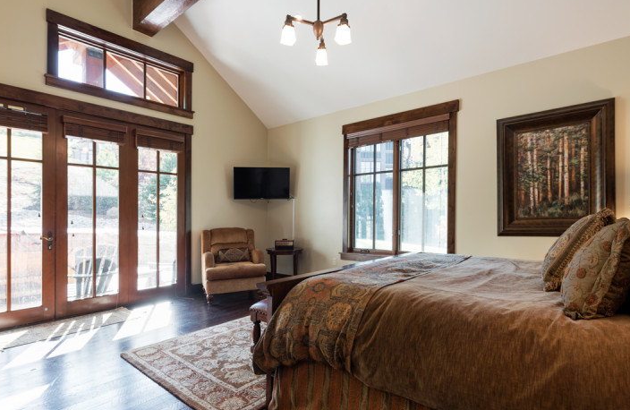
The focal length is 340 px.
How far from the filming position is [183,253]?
4671 millimetres

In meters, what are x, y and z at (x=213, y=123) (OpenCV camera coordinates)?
(-1.51, -1.21, 5.06)

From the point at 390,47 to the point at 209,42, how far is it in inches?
99.7

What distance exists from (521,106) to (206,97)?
160 inches

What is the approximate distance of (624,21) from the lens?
112 inches

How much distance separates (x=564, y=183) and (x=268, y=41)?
368 cm

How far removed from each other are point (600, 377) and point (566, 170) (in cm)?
293

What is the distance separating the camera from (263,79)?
4.94 metres

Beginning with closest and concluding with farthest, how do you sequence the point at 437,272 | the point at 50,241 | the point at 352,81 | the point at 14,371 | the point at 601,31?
1. the point at 437,272
2. the point at 14,371
3. the point at 601,31
4. the point at 50,241
5. the point at 352,81

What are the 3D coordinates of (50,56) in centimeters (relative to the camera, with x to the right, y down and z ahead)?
(-274, -153, 359)

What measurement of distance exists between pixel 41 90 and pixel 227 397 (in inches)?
141

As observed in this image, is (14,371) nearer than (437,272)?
No

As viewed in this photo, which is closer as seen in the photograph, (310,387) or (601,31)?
(310,387)

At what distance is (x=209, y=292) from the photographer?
13.7 ft

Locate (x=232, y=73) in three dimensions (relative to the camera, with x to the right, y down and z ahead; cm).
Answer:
(-123, -195, 509)

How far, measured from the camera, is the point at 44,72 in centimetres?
356

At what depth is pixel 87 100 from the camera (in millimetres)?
3851

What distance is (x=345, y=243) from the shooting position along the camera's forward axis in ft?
15.9

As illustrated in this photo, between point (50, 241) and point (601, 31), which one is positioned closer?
point (601, 31)

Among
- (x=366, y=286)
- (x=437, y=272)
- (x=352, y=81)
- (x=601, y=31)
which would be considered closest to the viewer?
(x=366, y=286)

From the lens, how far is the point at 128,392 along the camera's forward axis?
6.92ft

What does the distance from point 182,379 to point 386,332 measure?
1.64m

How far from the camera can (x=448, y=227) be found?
3.89 meters
